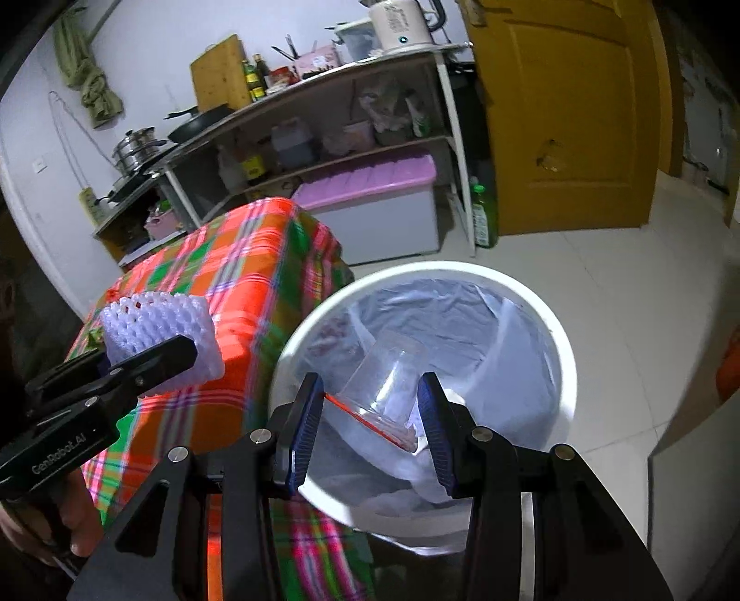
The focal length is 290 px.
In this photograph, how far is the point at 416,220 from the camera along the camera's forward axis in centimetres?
92.8

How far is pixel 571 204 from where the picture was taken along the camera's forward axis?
2.720 ft

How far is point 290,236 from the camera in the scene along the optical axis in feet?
1.24

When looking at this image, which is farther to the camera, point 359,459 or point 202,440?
point 359,459

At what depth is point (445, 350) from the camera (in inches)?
13.43

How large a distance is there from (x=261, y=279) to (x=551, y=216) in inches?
42.05

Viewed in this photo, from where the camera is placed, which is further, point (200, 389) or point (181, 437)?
point (200, 389)

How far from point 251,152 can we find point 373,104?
57.5cm

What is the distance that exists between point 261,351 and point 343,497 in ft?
0.45

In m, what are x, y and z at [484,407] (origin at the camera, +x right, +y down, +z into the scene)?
(0.135, 0.113, 0.298)

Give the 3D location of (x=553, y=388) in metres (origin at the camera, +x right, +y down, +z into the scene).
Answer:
(0.134, 0.057, 0.169)

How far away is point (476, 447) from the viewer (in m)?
0.07

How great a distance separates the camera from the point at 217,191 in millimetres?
1080

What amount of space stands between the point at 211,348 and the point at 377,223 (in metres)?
0.88

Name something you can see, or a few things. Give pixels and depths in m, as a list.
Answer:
- table [259,259]: 0.305 m
- bin [561,351]: 0.168 m

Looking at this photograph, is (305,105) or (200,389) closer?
(200,389)

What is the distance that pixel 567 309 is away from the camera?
0.71 m

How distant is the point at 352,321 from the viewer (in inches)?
11.68
